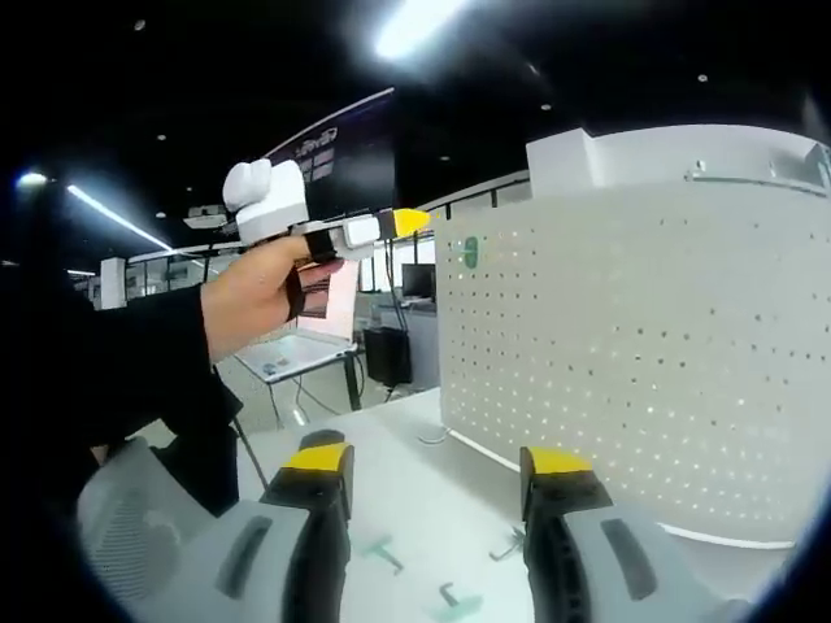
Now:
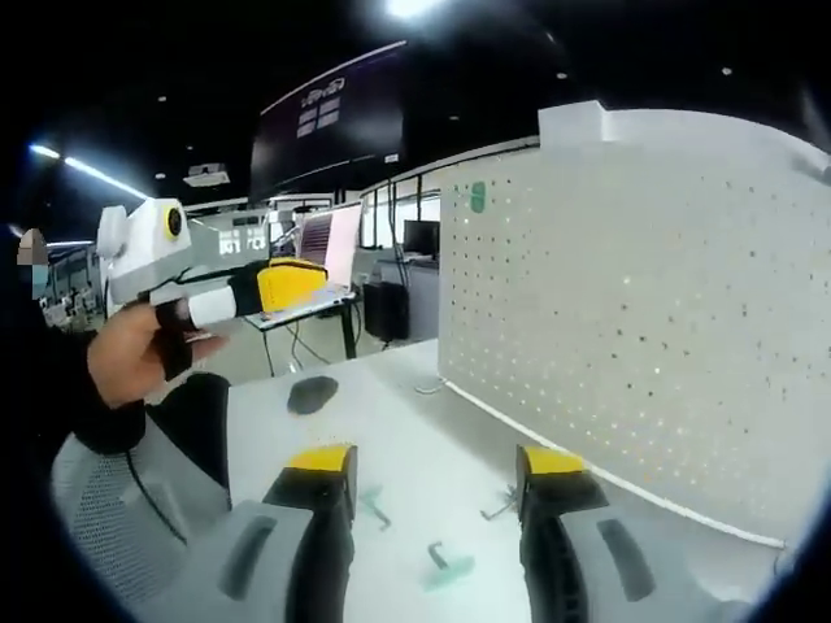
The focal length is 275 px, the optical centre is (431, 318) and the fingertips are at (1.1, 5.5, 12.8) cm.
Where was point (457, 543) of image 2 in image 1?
[466, 583]
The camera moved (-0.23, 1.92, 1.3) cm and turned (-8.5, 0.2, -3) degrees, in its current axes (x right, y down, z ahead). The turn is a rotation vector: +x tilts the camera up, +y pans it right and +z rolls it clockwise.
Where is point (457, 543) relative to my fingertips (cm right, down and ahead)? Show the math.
In image 1: (466, 583)
Lens distortion: too large to triangulate
Depth by eye: about 19.1 cm
Right of the camera: about 2.3 cm
Down from the camera: about 20.9 cm
Offset = (right, down, depth) - fingertips = (2.3, 20.9, 19.1) - (1.1, 5.5, 12.8) = (1.2, 15.4, 6.3) cm
Between the fingers? no
